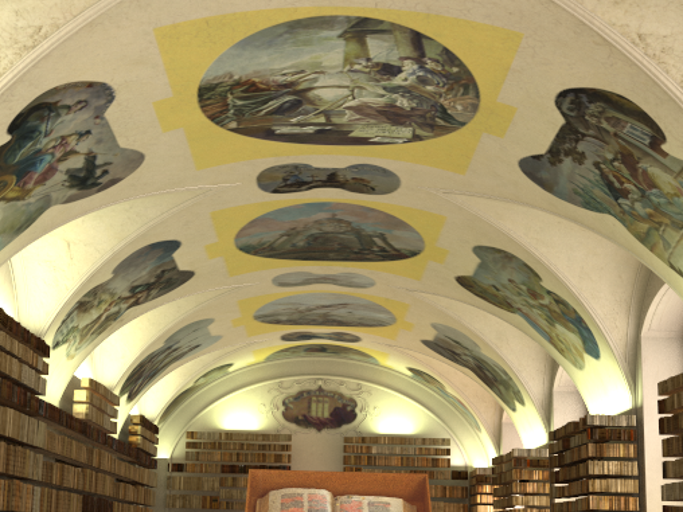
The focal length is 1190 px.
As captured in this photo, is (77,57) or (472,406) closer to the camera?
(77,57)

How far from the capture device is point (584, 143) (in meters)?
15.9

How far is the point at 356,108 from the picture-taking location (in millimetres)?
16918

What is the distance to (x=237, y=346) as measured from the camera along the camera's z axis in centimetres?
3539

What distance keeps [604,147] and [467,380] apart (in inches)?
840

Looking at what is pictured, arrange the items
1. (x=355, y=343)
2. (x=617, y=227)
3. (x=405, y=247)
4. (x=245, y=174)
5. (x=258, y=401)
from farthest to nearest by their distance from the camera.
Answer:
1. (x=258, y=401)
2. (x=355, y=343)
3. (x=405, y=247)
4. (x=245, y=174)
5. (x=617, y=227)

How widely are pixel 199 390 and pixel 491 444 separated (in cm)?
956

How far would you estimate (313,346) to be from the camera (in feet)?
122

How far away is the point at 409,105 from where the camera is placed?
54.5 ft

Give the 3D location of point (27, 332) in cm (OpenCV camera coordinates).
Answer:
(-523, 128, 1957)

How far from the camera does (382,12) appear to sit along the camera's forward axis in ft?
45.5

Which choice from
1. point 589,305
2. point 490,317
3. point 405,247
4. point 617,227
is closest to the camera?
point 617,227

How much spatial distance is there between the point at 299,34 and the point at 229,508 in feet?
83.0

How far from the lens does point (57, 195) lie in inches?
674

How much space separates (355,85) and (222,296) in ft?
41.8

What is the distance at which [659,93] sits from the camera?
13679 mm

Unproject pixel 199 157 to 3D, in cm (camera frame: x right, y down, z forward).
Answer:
(-219, -151, 1831)

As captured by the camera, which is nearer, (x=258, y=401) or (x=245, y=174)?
(x=245, y=174)

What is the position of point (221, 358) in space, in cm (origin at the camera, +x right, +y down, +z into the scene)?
(-366, 310, 3593)

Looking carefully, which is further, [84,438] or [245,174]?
[84,438]

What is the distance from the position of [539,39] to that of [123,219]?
30.1 feet

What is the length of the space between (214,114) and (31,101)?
3251 mm

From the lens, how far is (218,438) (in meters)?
37.8
